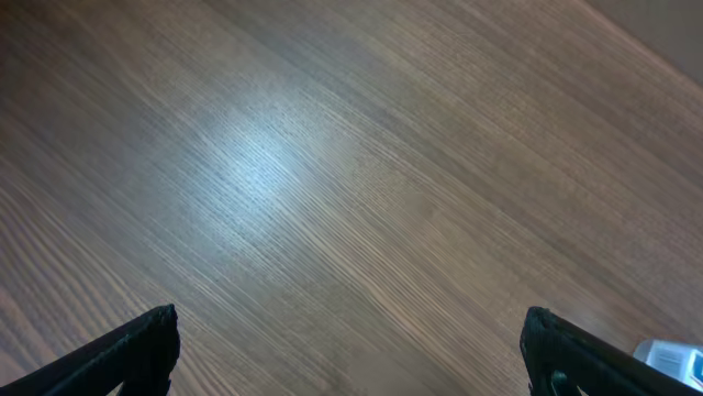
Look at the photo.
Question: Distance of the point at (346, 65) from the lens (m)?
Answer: The camera is 0.345 metres from the point at (346, 65).

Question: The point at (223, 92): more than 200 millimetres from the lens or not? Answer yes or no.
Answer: yes

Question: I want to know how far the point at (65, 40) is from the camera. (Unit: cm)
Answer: About 33.5 centimetres.

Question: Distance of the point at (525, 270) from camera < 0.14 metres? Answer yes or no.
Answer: no

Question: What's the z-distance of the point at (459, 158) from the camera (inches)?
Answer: Around 13.0 inches.

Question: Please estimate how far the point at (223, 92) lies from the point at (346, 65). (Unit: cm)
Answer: 11.9 centimetres or so.

